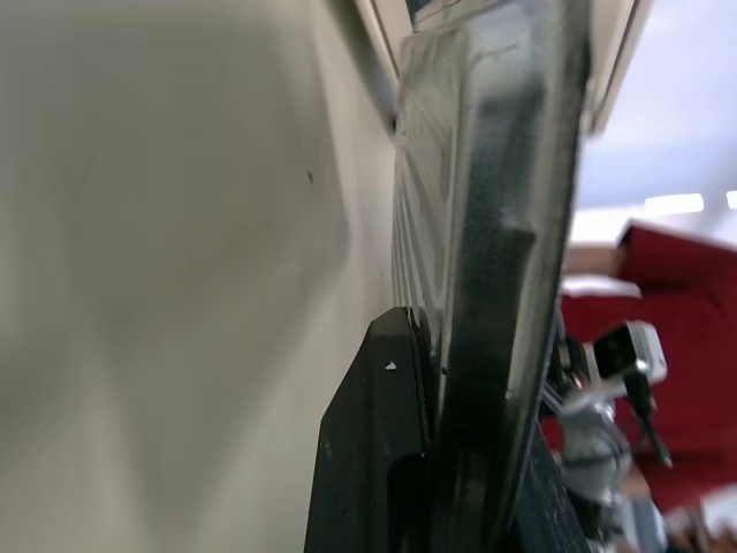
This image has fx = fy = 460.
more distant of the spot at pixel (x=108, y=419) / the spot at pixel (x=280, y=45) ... spot at pixel (x=280, y=45)
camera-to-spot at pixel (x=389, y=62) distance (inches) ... 12.8
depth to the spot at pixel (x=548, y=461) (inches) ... 2.6
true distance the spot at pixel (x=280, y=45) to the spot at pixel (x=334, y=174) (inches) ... 3.2
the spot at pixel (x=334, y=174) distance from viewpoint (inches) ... 10.8
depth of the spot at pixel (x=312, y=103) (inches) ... 9.7
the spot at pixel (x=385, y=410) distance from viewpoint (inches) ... 2.5
